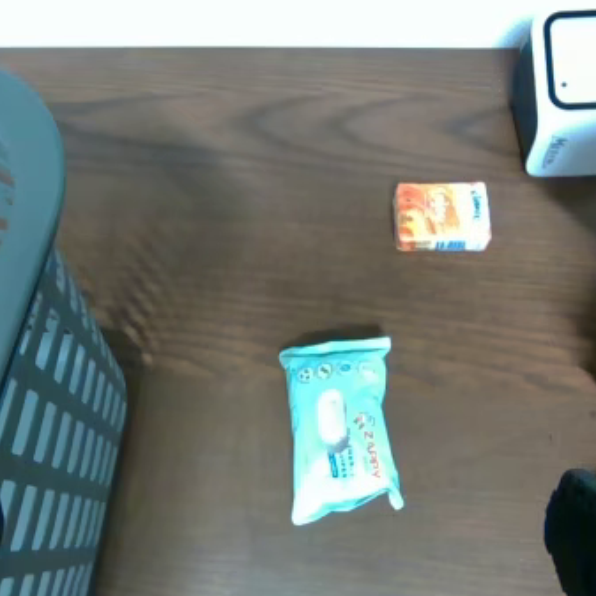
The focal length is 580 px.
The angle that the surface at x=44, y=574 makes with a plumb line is 5°.
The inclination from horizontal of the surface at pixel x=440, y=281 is 0°.
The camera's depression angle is 67°.
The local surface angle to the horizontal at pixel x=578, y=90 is 18°.
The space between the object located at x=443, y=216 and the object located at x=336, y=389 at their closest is 9 cm.
